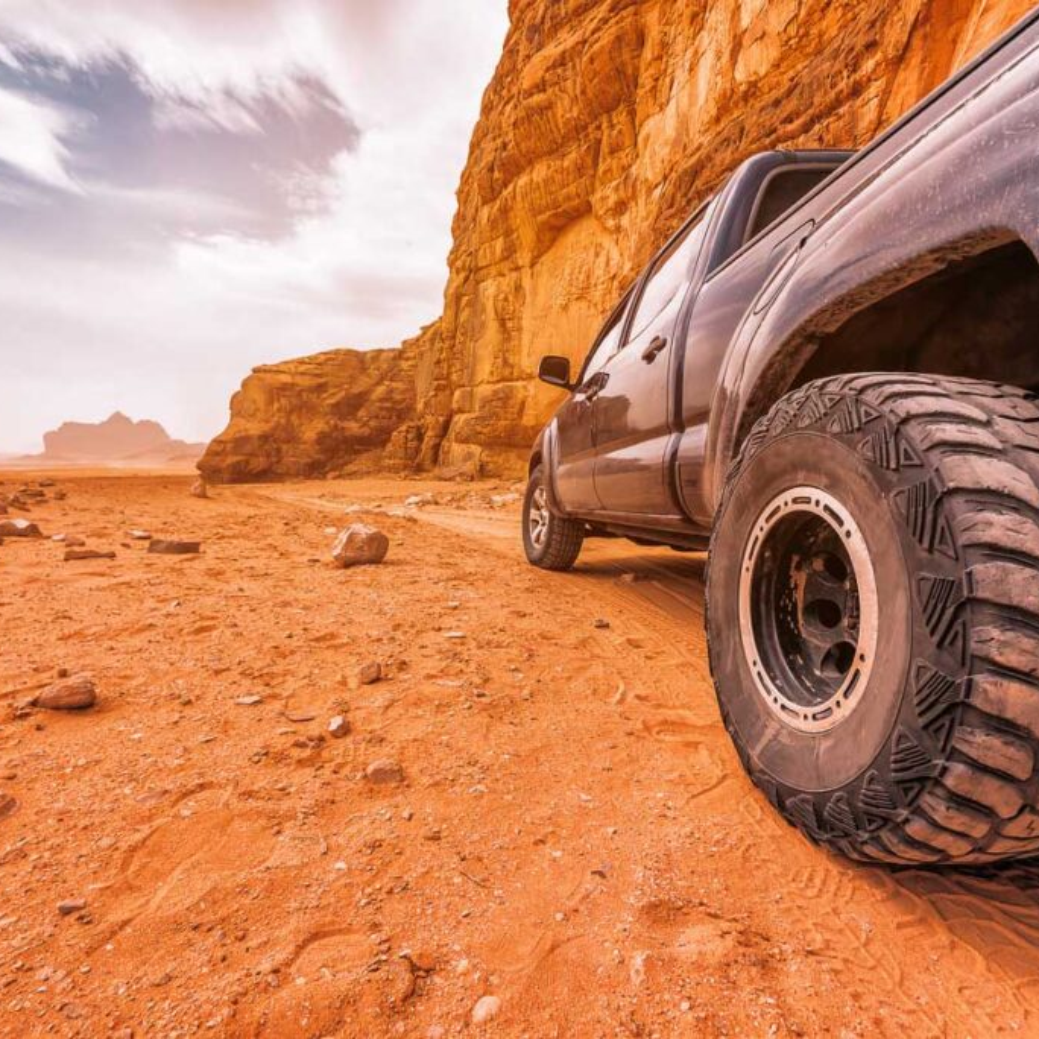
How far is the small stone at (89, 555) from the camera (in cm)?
377.1
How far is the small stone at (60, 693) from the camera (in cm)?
162.1
